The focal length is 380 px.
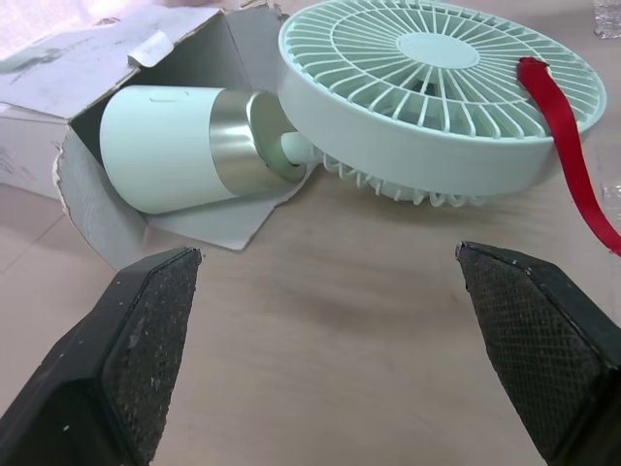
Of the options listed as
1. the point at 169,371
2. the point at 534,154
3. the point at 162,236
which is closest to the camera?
the point at 169,371

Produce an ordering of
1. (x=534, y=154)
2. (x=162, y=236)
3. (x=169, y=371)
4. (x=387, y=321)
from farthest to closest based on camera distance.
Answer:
(x=162, y=236) > (x=387, y=321) > (x=534, y=154) > (x=169, y=371)

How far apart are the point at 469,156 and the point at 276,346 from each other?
4.55 inches

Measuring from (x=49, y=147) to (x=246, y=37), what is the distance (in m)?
0.16

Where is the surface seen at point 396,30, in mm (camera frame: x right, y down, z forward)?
(42, -98, 186)

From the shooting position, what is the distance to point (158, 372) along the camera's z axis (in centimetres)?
7.0

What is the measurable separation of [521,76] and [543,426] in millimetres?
144

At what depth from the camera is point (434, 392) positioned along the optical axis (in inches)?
5.57

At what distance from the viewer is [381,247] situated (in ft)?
0.67

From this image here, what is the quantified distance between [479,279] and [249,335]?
0.12m

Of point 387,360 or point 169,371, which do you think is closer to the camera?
point 169,371

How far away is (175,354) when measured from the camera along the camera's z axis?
0.08 meters

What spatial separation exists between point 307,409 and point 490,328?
0.310ft

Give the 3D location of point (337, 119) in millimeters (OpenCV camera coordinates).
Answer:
(10, -42, 143)

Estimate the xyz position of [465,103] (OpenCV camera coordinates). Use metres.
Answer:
(0.057, -0.048, 0.141)

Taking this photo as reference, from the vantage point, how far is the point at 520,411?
0.07 metres

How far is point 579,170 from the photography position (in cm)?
13.4

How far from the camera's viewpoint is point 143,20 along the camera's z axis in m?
0.29

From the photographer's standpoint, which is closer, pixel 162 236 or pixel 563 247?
pixel 563 247

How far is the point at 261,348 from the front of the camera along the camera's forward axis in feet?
0.58

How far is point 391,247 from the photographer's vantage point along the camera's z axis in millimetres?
204

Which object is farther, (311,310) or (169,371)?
(311,310)

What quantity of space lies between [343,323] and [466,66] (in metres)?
0.13
